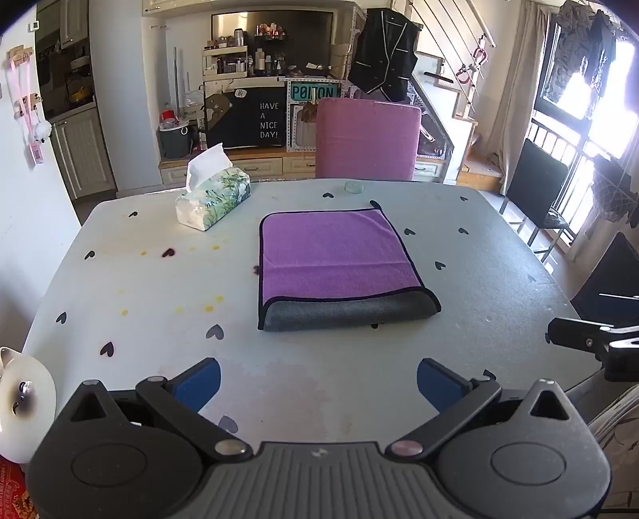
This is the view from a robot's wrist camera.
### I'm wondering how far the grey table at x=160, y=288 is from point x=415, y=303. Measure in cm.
45.5 cm

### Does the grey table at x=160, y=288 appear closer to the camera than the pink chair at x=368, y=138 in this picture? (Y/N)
Y

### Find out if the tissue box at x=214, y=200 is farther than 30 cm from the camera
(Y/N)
Y

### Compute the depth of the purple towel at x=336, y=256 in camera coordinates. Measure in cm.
57.7 cm

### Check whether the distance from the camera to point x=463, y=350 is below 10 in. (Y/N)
N

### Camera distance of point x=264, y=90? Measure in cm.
177.8 cm

